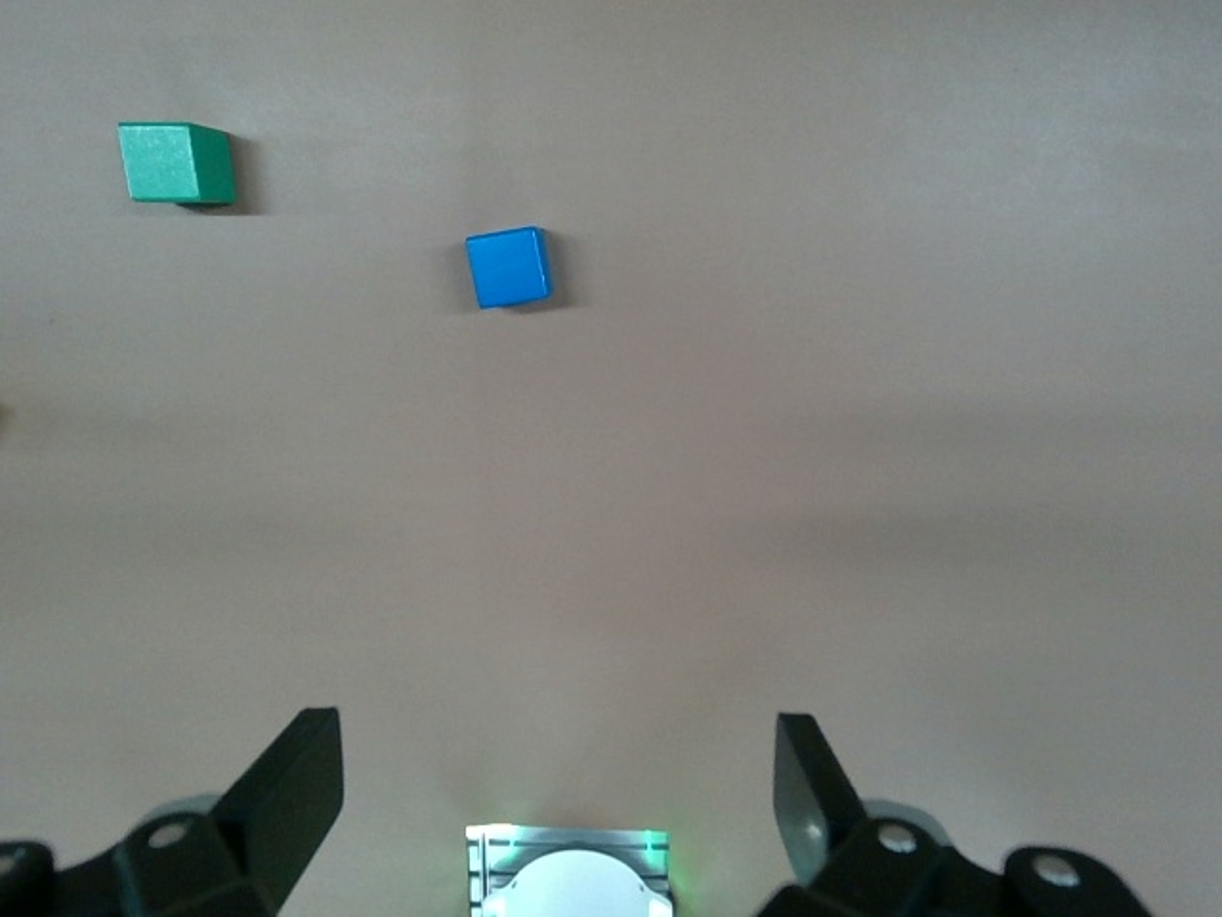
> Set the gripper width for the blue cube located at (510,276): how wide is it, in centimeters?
approximately 5.4cm
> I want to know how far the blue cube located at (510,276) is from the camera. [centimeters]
approximately 51.9cm
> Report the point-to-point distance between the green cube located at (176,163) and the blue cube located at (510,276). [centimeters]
approximately 23.4cm
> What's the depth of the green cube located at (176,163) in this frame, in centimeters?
approximately 49.3cm
